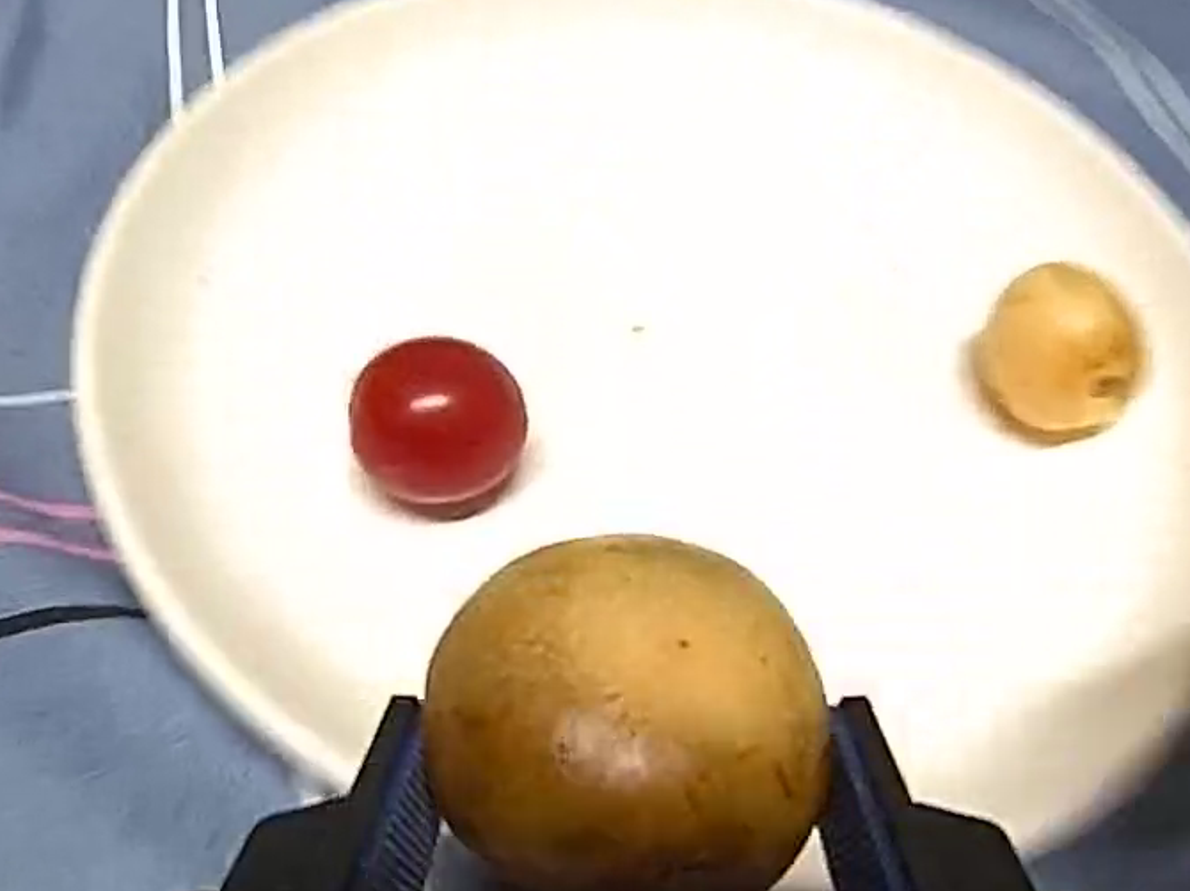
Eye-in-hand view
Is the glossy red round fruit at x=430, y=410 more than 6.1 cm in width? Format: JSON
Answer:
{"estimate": false}
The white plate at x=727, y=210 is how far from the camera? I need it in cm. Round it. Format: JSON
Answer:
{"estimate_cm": 27}
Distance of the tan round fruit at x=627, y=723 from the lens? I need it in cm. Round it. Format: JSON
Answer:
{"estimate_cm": 10}
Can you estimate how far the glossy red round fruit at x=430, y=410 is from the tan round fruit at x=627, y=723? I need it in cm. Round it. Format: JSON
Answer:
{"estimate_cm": 10}
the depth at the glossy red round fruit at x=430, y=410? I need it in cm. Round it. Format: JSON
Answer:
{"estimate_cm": 19}
